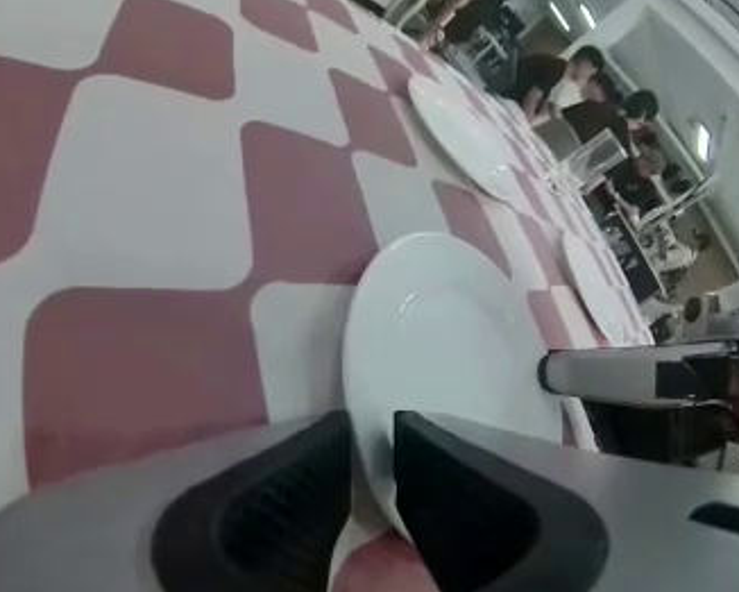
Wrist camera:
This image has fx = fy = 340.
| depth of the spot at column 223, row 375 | 97 millimetres |
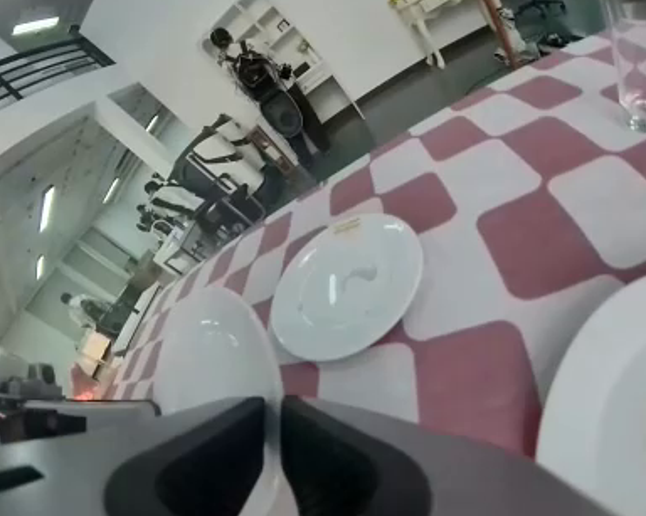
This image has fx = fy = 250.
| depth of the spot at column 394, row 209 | 264 millimetres |
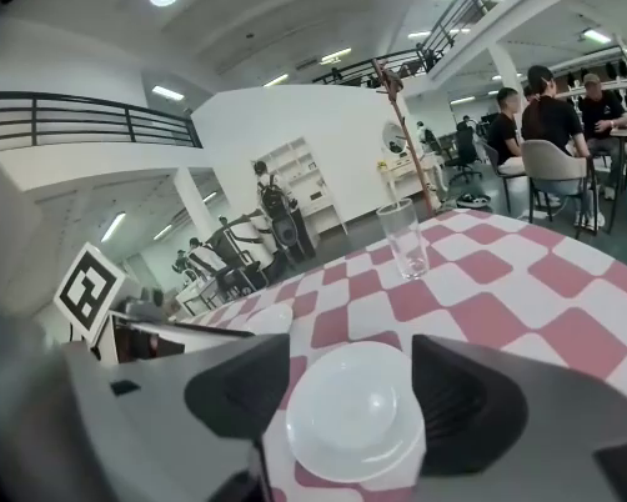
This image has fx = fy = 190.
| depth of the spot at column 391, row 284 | 313 millimetres |
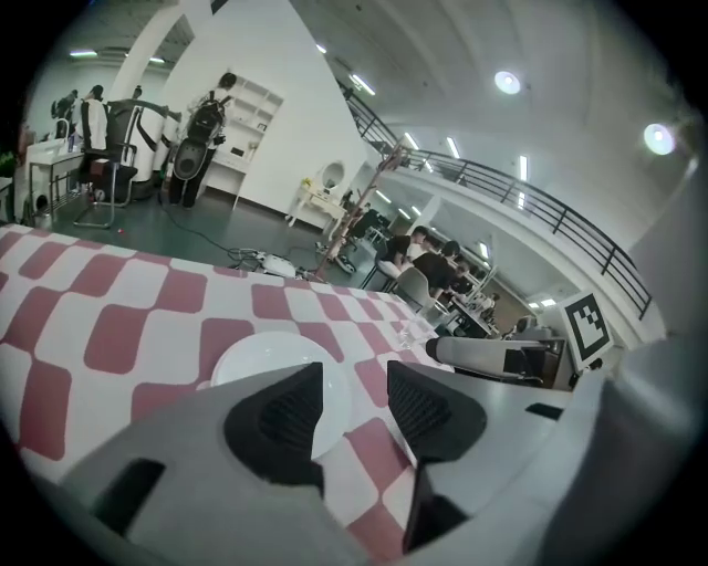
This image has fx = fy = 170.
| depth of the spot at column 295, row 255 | 2177 millimetres |
